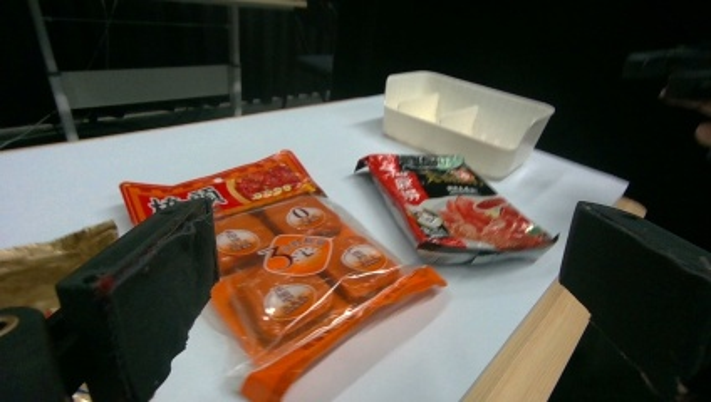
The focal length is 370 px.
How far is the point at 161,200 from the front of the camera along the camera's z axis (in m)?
0.346

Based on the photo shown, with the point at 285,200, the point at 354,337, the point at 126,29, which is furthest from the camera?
the point at 126,29

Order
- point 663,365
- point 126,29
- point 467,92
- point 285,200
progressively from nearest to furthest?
1. point 663,365
2. point 285,200
3. point 467,92
4. point 126,29

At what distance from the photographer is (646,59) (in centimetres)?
38.8

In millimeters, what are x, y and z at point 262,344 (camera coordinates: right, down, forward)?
(-58, 88, 224)

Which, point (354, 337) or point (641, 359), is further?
point (354, 337)

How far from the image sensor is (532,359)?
269 mm

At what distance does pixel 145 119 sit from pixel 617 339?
7.732 feet

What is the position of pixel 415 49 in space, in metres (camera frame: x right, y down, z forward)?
(0.244, -0.627, 1.495)

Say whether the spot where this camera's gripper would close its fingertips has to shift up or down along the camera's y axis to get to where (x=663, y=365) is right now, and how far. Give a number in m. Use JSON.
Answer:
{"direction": "down", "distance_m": 0.022}

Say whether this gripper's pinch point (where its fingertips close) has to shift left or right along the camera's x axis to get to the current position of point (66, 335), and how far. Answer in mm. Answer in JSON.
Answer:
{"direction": "left", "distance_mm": 52}

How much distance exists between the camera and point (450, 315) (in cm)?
28.7

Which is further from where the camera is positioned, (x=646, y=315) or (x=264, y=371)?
(x=264, y=371)

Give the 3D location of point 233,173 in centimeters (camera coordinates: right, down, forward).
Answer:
(-13.4, -3.1, 40.1)

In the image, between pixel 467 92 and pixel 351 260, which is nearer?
pixel 351 260

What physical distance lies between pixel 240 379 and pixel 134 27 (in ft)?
6.597

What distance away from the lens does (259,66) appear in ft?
8.076

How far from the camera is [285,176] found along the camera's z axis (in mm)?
413

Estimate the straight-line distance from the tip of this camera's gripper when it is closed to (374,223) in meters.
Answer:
0.269

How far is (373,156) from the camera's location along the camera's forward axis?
17.79 inches

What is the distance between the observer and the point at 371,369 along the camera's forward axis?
23.7cm

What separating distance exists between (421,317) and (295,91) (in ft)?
8.710

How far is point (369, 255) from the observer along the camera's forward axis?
0.944 ft

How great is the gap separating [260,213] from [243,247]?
0.053 meters

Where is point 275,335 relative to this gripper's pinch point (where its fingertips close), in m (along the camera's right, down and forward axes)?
(-0.060, 0.077, 0.115)

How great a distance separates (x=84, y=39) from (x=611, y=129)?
6.699ft

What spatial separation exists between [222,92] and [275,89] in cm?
75.1
